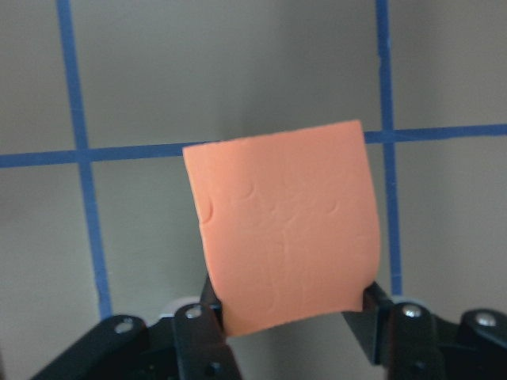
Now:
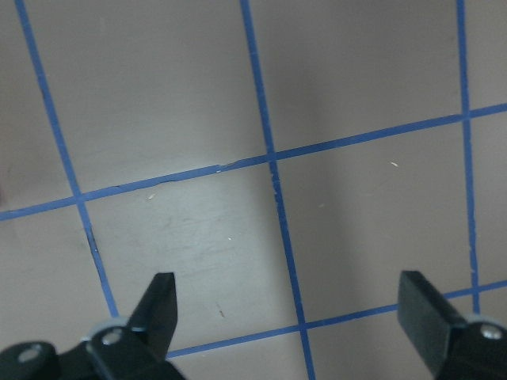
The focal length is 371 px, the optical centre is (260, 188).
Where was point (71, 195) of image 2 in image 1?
out of view
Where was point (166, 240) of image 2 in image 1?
out of view
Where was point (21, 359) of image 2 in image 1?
on the gripper
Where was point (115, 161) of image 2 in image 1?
out of view
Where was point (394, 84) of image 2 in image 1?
out of view
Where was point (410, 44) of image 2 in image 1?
out of view
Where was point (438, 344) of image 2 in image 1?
on the gripper
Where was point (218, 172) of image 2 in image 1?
out of view
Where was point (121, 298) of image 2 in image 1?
out of view
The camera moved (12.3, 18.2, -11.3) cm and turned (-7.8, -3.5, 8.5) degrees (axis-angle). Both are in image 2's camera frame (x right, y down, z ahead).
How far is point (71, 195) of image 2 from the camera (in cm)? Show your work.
Match in image 1: out of view, so can't triangulate
Estimated depth ≈ 44.9 cm
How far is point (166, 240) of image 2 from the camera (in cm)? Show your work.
Match in image 1: out of view, so can't triangulate
Estimated depth ≈ 46.8 cm
